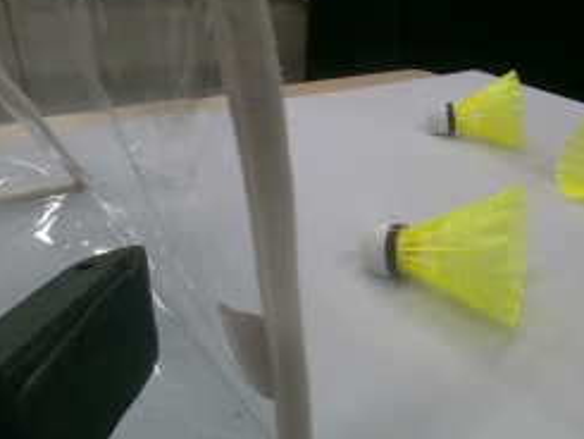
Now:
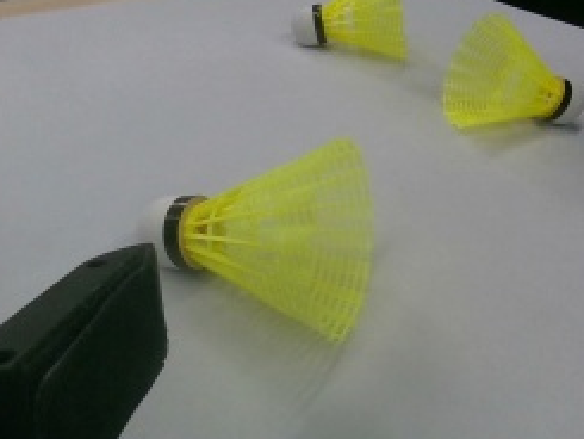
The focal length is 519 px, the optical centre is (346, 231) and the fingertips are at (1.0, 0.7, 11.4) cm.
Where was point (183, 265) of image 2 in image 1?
[395, 272]
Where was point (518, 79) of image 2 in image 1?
out of view
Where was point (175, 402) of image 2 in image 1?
[401, 354]
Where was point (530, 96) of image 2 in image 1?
out of view
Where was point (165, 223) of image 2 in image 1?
[386, 241]
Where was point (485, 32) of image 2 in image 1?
out of view
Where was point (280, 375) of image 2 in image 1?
[470, 346]
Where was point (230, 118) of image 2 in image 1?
[391, 183]
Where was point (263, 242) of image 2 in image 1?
[456, 256]
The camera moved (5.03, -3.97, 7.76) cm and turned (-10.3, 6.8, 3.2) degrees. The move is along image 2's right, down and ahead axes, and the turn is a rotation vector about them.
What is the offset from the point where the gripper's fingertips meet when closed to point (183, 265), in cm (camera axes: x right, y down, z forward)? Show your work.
In image 1: (395, 272)
Lens distortion: small
Corrected for the turn = (395, 272) rotated by (10.3, -6.8, -3.2) degrees = (333, 177)
Shift in x = 333 − 183 = 150 px
Pixels from centre = 333 − 346 = -13 px
Depth = (focal length × move right − pixels from centre × move ahead) / shift = (519 × 5.03 − (-13) × 7.76) / 150 = (2610.57 − (-100.88)) / 150 = 2711.45 / 150 = 18.1 cm
Right of the camera = (x − centre x) × depth / focal length = (183 − 346) × 18.1 / 519 = -5.7 cm
Down from the camera = (y − centre y) × depth / focal length = (265 − 231) × 18.1 / 519 = 1.2 cm
From the fingertips = (right, down, depth) − fingertips = (-5.7, 1.2, 18.1) − (1.0, 0.7, 11.4) = (-6.7, 0.5, 6.7) cm
Is that point where the fingertips would close? no
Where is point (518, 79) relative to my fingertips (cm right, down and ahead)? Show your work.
In image 1: out of view, so can't triangulate
Estimated depth ≈ 29.7 cm
Right of the camera = (x − centre x) × depth / focal length = (518 − 346) × 29.7 / 519 = 9.8 cm
Down from the camera = (y − centre y) × depth / focal length = (79 − 231) × 29.7 / 519 = -8.7 cm
From the fingertips = (right, down, depth) − fingertips = (9.8, -8.7, 29.7) − (1.0, 0.7, 11.4) = (8.8, -9.4, 18.3) cm
Is that point where the fingertips would close? no
